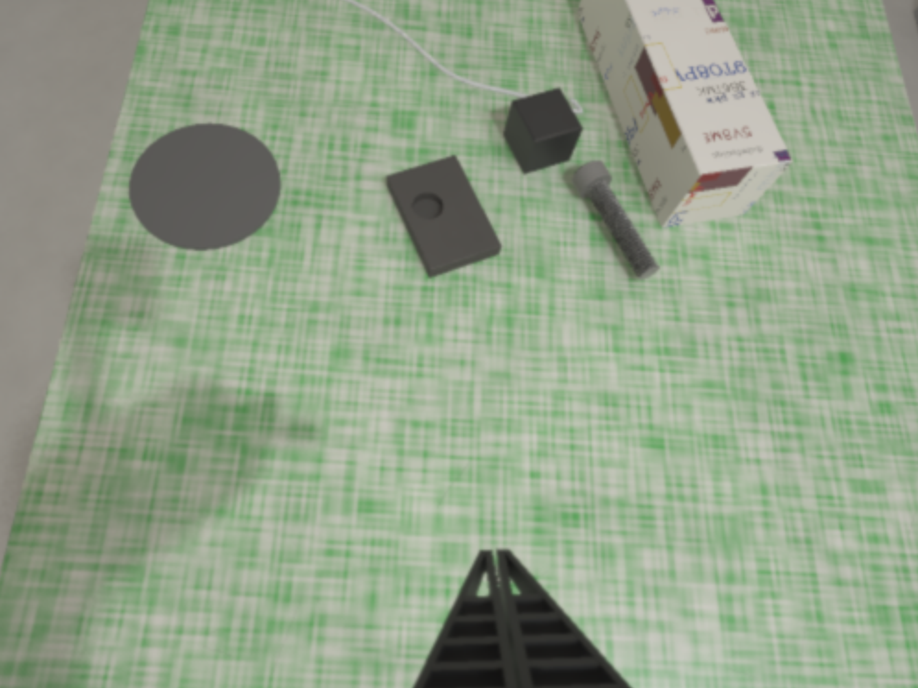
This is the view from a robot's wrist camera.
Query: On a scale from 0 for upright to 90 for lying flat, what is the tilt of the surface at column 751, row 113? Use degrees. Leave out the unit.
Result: 90
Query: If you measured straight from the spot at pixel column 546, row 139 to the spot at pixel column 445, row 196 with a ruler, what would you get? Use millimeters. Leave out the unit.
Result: 78
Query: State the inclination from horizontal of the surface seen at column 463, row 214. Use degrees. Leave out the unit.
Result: 0
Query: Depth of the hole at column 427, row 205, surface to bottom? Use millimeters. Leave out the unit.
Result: 8
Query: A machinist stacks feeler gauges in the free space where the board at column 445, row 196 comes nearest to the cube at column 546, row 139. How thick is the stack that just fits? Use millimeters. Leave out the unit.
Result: 44
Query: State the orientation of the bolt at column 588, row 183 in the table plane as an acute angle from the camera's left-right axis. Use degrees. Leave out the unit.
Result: 65
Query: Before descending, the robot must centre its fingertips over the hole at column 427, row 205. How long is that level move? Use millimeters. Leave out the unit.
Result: 247
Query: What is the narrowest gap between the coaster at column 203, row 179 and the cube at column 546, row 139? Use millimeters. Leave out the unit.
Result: 166
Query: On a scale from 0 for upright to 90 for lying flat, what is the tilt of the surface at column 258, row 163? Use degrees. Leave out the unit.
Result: 90
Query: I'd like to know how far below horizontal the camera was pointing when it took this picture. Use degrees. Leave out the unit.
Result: 67
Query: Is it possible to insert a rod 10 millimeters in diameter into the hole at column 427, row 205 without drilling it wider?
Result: Yep
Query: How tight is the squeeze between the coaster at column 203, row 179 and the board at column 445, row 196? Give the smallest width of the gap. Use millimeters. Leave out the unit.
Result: 74
